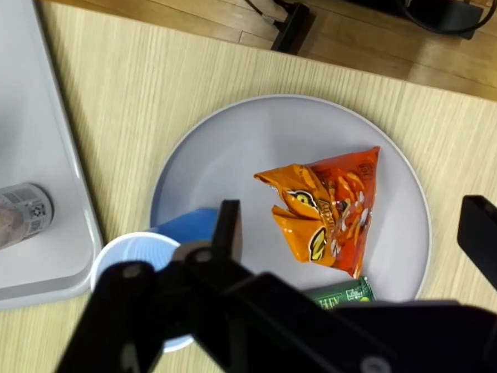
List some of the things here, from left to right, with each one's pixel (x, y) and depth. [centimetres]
blue plastic cup: [156, 246]; 28.6 cm
gray round plate: [218, 160]; 39.0 cm
green snack bar: [328, 297]; 38.4 cm
orange snack bag: [329, 202]; 31.3 cm

